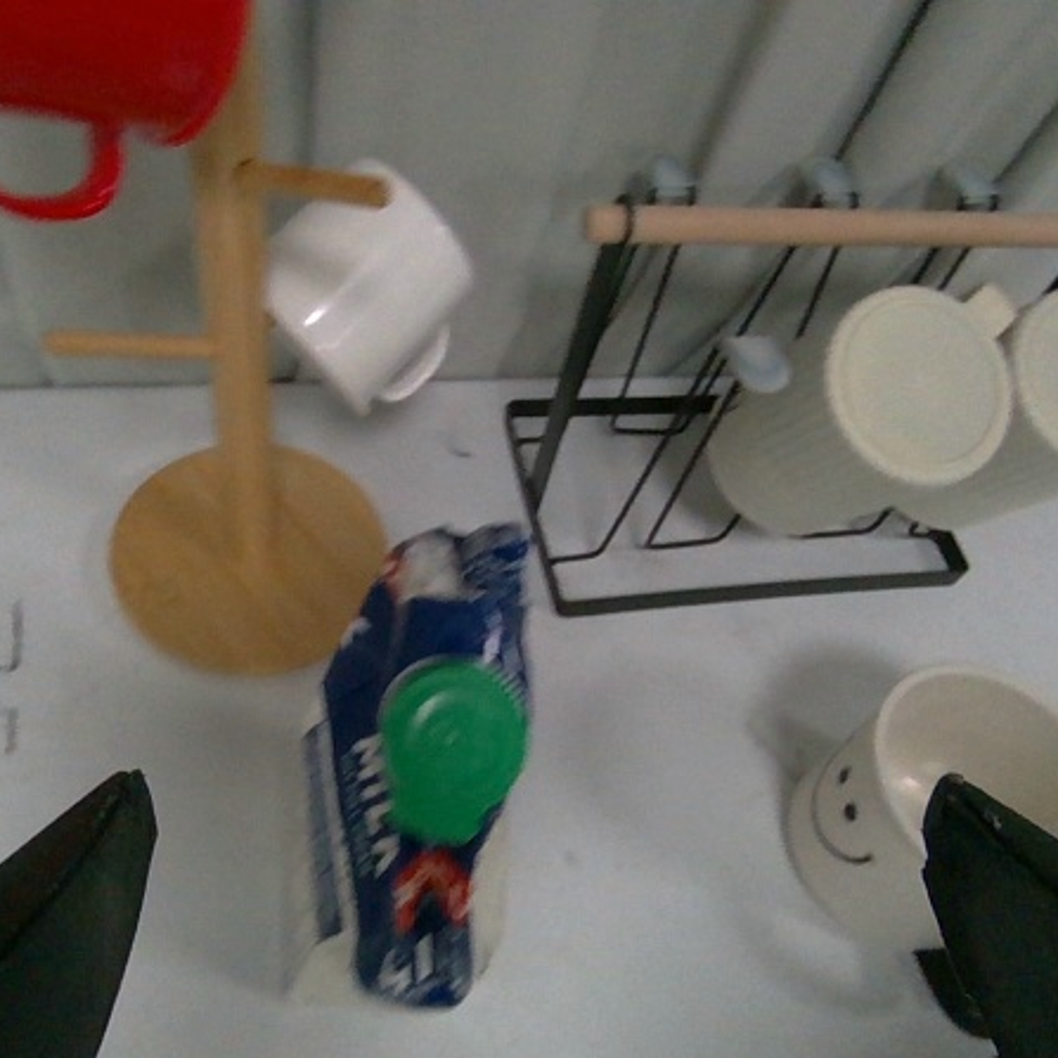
the small white cup at <891, 408> width: 63mm
closer: the small white cup at <891, 408> or the wooden mug tree: The small white cup
max dimension of the small white cup at <891, 408>: 114mm
point-to-point distance the wooden mug tree at <249, 545>–the small white cup at <891, 408>: 257mm
